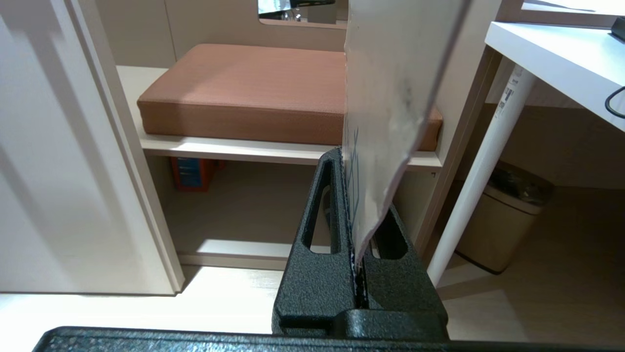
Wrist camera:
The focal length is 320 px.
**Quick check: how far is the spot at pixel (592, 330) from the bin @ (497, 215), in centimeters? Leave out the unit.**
41.6

